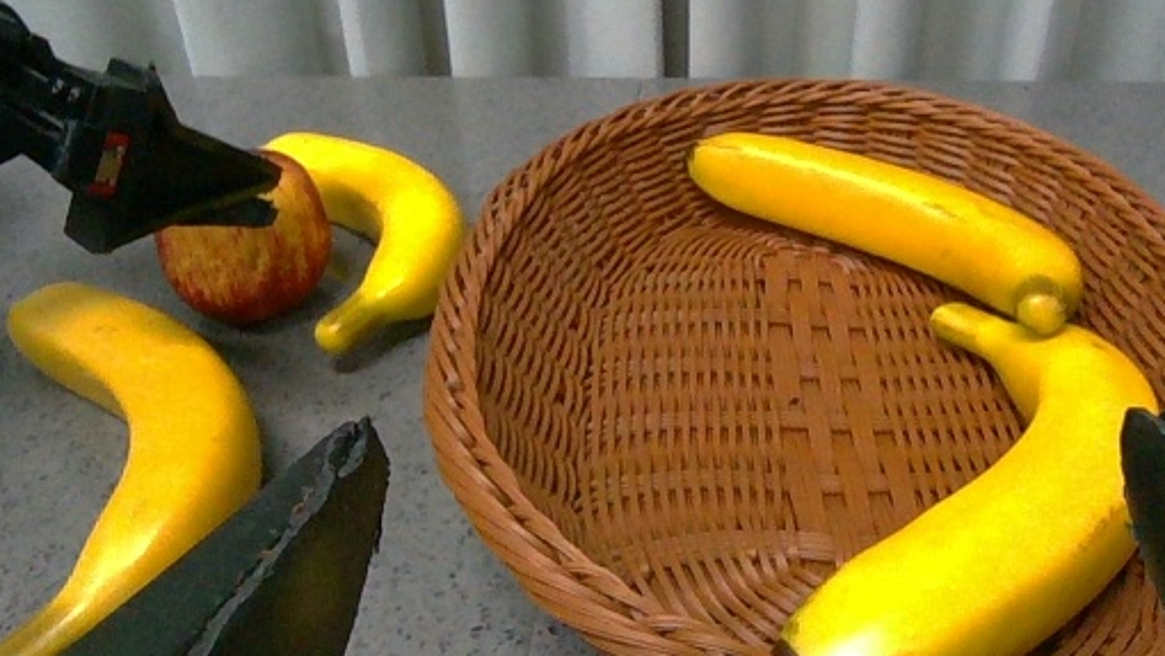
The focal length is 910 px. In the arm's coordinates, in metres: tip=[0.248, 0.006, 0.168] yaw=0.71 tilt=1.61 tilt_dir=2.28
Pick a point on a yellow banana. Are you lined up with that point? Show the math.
Yellow banana: pixel (999, 565)
Going straight down, the gripper lands: below the picture
Offset right in the picture ~ 0.073 m
Offset up in the picture ~ 0.081 m
Picture right, in the arm's axes = (cos(yaw), sin(yaw)) = (cos(0.71), sin(0.71)) = (0.758, 0.652)
Picture up, in the arm's axes = (-sin(yaw), cos(yaw)) = (-0.652, 0.758)
Move = offset right * picture right + offset up * picture up = 0.073 * (0.758, 0.652) + 0.081 * (-0.652, 0.758) = (0.003, 0.109) m
Goal = tip + move = (0.248, 0.006) + (0.003, 0.109) = (0.251, 0.115) m
Length of the move = sqrt(0.003**2 + 0.109**2) = 0.109 m
Lined up (within 0.02 m)? 0.109 >= 0.02, so no
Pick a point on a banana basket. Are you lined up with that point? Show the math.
Banana basket: pixel (693, 401)
Going straight down, the gripper lands: below the picture
Offset right in the picture ~ 0.002 m
Offset up in the picture ~ 0.185 m
Picture right, in the arm's axes = (cos(yaw), sin(yaw)) = (cos(0.71), sin(0.71)) = (0.758, 0.652)
Picture up, in the arm's axes = (-sin(yaw), cos(yaw)) = (-0.652, 0.758)
Move = offset right * picture right + offset up * picture up = 0.002 * (0.758, 0.652) + 0.185 * (-0.652, 0.758) = (-0.119, 0.142) m
Goal = tip + move = (0.248, 0.006) + (-0.119, 0.142) = (0.129, 0.148) m
Length of the move = sqrt((-0.119)**2 + 0.142**2) = 0.185 m
Lined up (within 0.02 m)? 0.185 >= 0.02, so no
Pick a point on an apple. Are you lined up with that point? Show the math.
Apple: pixel (243, 275)
Going straight down, the gripper lands: below the picture
Offset right in the picture ~ -0.179 m
Offset up in the picture ~ 0.242 m
Picture right, in the arm's axes = (cos(yaw), sin(yaw)) = (cos(0.71), sin(0.71)) = (0.758, 0.652)
Picture up, in the arm's axes = (-sin(yaw), cos(yaw)) = (-0.652, 0.758)
Move = offset right * picture right + offset up * picture up = -0.179 * (0.758, 0.652) + 0.242 * (-0.652, 0.758) = (-0.293, 0.067) m
Goal = tip + move = (0.248, 0.006) + (-0.293, 0.067) = (-0.045, 0.073) m
Length of the move = sqrt((-0.293)**2 + 0.067**2) = 0.301 m
Lined up (within 0.02 m)? 0.301 >= 0.02, so no
